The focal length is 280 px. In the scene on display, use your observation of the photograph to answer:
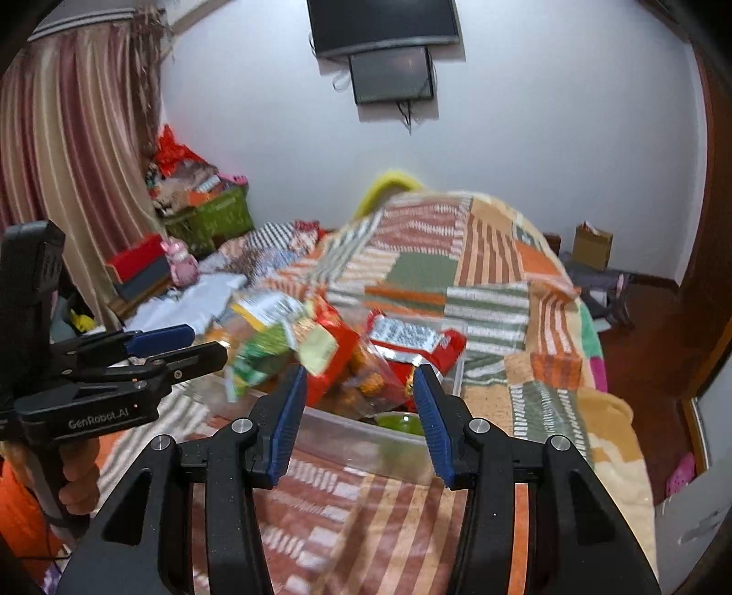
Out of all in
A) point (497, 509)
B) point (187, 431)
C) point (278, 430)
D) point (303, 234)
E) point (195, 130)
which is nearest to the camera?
point (497, 509)

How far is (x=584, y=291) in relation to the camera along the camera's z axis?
1.043 metres

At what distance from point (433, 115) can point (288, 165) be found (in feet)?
2.938

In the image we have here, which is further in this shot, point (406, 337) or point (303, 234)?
point (303, 234)

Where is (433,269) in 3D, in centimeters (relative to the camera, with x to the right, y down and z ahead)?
(12.8, -5.8, 46.3)

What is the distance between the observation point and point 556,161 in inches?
41.89

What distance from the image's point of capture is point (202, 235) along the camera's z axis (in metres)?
1.426

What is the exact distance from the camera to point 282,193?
1667 mm

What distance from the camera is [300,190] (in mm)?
1627

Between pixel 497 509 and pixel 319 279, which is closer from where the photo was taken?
pixel 497 509

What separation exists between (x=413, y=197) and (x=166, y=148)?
1.956m

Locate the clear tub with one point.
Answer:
(366, 433)

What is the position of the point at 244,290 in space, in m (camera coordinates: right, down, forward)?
(-0.385, -0.045, 0.909)

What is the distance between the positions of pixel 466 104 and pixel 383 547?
1567 mm

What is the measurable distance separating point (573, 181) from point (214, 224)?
204.3cm

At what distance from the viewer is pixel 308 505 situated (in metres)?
0.191

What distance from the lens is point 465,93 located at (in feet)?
3.371

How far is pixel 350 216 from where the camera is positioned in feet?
5.405
